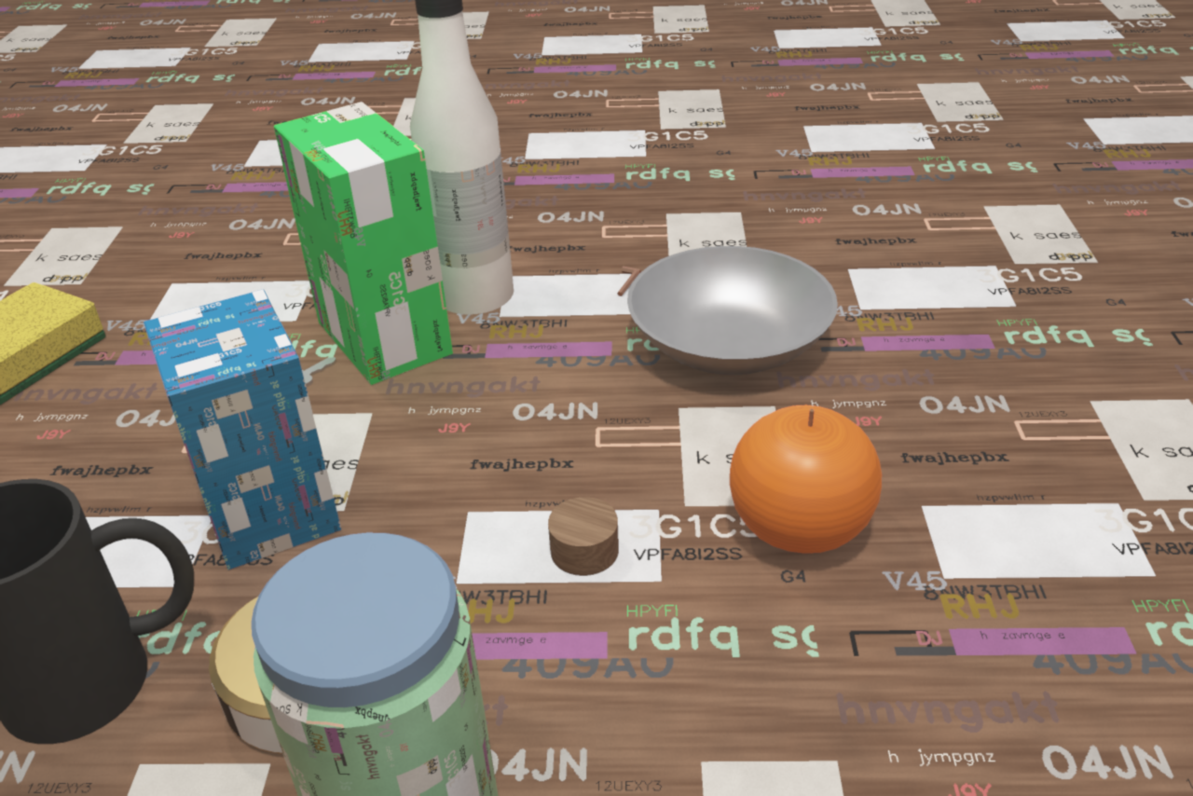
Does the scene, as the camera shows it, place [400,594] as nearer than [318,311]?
Yes

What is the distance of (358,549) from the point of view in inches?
16.65

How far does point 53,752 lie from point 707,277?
0.51 meters

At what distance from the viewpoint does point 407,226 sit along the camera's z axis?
0.70m

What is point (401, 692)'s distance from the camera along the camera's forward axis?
385 mm

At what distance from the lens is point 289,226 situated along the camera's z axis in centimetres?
93.2

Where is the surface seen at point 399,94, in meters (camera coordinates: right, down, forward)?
(-0.207, -0.318, 1.153)

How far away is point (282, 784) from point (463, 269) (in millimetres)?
395

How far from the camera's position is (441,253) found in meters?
0.79

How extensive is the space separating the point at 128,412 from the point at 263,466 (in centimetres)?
20.1

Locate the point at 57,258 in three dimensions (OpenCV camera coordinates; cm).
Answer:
(-44.3, -11.5, 90.4)

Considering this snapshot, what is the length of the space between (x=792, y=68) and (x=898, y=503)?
2.209 ft

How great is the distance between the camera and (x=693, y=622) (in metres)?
0.57

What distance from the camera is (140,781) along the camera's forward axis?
511 millimetres

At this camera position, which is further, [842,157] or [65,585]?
[842,157]

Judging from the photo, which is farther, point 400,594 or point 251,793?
point 251,793

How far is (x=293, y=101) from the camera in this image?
115.0cm
